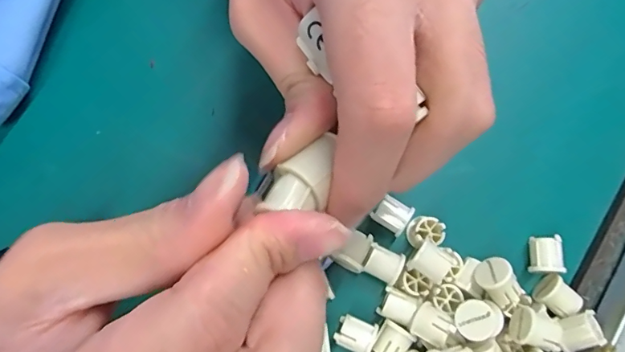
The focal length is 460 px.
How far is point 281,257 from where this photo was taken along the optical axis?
0.114m

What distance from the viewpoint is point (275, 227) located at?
0.372 ft

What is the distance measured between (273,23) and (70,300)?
9.5cm

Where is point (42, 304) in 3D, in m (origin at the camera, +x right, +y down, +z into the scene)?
(-0.065, 0.031, 0.111)

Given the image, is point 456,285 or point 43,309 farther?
point 456,285

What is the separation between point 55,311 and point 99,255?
0.016 metres

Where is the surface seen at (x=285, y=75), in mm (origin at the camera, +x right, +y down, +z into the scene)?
(-8, -31, 142)

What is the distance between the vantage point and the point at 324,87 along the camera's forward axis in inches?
5.30

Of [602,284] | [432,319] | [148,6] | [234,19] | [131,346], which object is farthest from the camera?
[148,6]

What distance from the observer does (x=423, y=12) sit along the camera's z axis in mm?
116

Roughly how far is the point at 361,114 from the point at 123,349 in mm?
72

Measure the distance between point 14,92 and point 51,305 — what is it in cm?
15.5

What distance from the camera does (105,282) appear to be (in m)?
0.114

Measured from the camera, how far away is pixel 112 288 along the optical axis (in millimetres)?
114

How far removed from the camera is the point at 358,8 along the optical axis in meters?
0.106

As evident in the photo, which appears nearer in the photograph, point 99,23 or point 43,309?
point 43,309

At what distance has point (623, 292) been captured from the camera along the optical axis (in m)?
0.208

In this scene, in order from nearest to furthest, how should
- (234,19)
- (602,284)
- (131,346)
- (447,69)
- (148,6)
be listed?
(131,346), (447,69), (234,19), (602,284), (148,6)

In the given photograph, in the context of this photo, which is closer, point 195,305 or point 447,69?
point 195,305

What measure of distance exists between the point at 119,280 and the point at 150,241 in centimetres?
1.3

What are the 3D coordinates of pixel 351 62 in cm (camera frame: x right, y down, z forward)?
(0.9, -2.7, 10.8)

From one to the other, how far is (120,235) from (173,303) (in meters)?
0.026

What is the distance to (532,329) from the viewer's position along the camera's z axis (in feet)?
0.640
